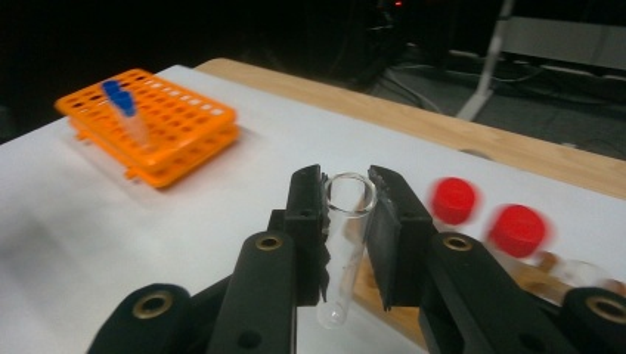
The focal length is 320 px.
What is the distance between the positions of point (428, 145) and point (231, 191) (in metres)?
0.23

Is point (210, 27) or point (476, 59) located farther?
point (476, 59)

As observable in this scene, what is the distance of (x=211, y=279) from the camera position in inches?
10.51

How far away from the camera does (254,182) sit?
35.3cm

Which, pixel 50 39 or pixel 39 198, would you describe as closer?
pixel 39 198

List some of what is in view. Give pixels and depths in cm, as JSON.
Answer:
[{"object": "low wooden tube rack", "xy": [405, 317], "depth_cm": 21.8}]

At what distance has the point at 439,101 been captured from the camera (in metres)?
1.63

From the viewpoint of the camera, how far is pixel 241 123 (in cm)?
44.5

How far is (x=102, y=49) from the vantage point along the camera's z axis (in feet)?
3.49

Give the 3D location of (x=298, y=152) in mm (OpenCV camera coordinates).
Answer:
(-16, -29, 387)

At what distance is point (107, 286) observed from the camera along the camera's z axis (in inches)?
10.60

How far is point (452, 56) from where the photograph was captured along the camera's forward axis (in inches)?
78.27

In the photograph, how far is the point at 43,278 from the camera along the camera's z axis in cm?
28.1

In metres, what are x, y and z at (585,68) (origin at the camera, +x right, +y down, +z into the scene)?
(1.419, -0.562, 1.656)

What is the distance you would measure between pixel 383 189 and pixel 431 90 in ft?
5.91

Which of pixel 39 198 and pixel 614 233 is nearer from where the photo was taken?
pixel 614 233

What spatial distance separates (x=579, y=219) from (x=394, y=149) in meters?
0.18

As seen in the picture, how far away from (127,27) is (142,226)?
110.2cm
